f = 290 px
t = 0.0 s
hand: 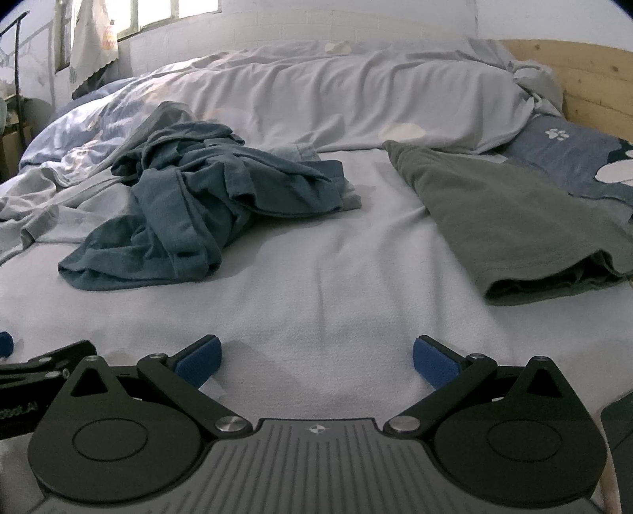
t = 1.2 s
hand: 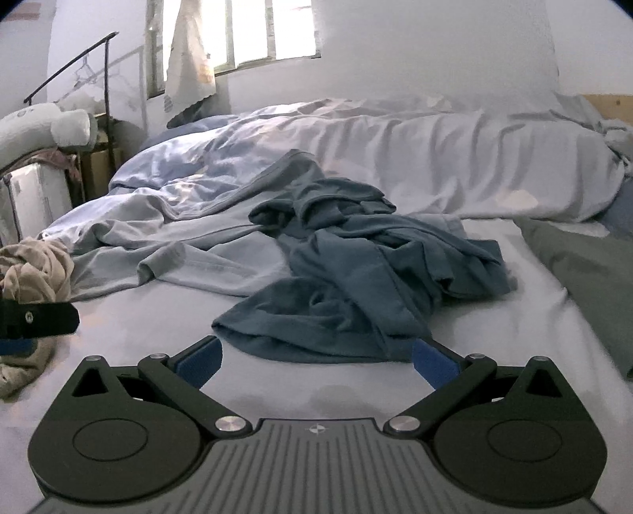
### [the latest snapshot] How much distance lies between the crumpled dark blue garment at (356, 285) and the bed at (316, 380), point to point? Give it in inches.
2.9 inches

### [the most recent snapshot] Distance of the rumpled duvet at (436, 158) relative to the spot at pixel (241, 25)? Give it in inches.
48.2 inches

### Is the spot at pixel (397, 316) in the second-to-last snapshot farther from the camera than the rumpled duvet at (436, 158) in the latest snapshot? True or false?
false

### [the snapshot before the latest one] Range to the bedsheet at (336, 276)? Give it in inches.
7.6 inches

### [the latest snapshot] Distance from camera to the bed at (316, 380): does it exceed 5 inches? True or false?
true

